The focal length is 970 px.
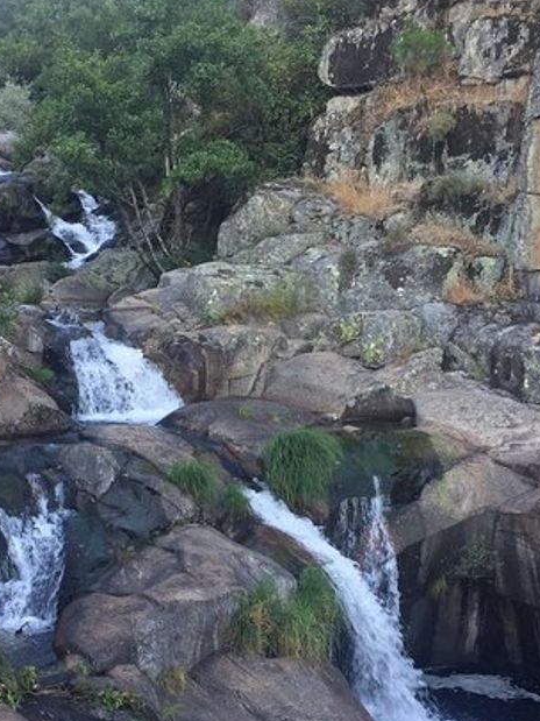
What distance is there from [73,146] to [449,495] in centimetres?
952

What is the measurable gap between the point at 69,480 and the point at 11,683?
3.60 metres

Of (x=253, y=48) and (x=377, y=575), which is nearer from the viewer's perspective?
(x=377, y=575)

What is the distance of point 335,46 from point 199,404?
437 inches

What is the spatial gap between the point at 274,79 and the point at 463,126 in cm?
496

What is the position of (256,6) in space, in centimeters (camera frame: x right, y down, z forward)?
(-36, -913, 2621)

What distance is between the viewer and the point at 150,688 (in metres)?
8.28

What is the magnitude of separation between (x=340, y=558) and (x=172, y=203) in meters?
11.3

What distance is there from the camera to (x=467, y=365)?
15754 mm

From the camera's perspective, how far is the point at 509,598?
12.0 metres

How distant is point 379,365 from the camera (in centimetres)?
1574

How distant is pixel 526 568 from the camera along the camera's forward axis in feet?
38.8

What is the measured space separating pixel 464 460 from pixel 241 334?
14.8 ft

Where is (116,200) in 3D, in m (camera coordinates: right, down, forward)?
(-3.09, -3.19, 19.93)

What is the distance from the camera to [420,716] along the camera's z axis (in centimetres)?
1085

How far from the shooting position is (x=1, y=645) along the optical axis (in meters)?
8.74

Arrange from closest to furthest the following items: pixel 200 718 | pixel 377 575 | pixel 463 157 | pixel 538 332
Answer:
pixel 200 718 < pixel 377 575 < pixel 538 332 < pixel 463 157

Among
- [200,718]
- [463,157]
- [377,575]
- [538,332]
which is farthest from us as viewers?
[463,157]

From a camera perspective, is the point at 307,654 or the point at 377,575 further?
the point at 377,575

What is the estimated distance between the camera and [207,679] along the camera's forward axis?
8862 millimetres

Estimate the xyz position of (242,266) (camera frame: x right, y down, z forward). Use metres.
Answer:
(-0.51, -1.71, 18.03)

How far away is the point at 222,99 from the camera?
20.6m

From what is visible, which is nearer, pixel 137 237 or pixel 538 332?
pixel 538 332
